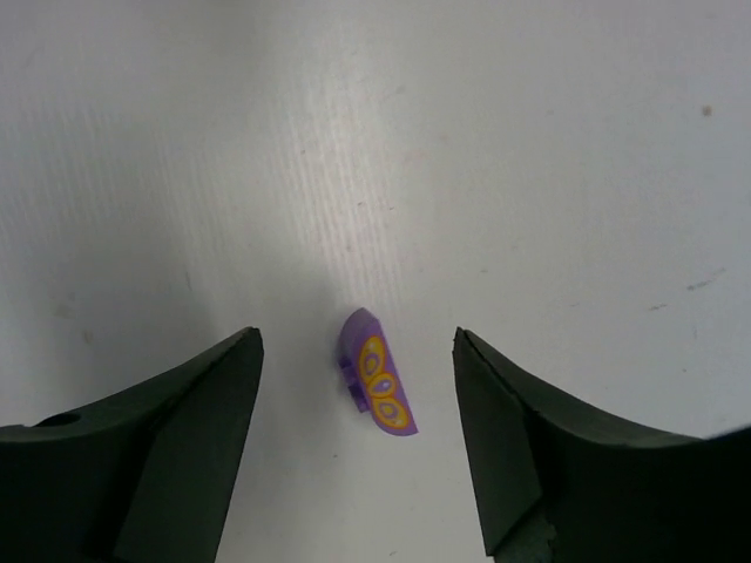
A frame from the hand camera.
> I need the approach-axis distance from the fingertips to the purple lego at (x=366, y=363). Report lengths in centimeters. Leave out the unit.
2.8
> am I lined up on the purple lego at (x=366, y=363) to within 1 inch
no
